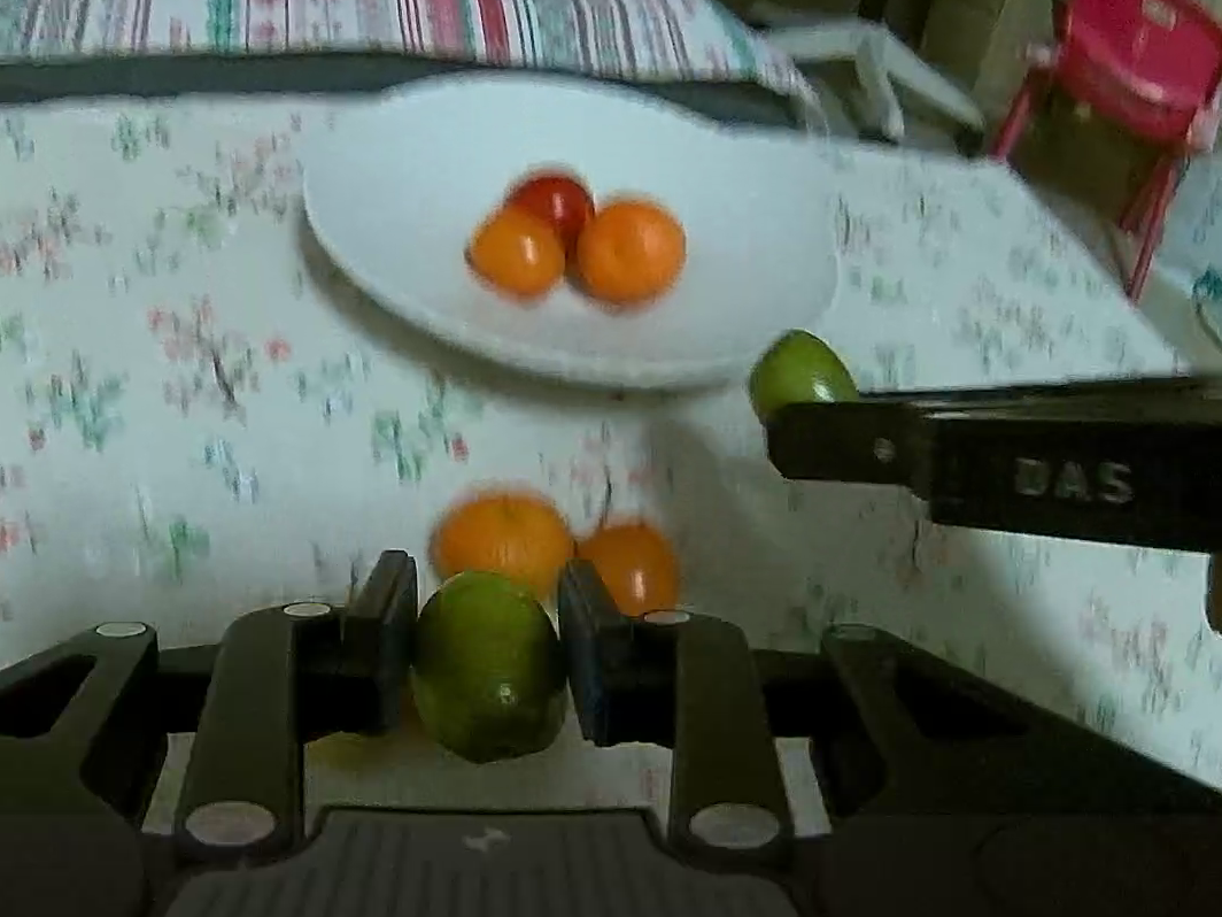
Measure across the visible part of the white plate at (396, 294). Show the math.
True size ≈ 20.5 cm
Edges: (302, 172), (835, 291)
Size in the image = sqrt((835 - 302)^2 + (291 - 172)^2) = 546 px
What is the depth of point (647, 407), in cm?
30.1
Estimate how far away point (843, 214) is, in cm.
44.4
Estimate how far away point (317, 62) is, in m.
0.424
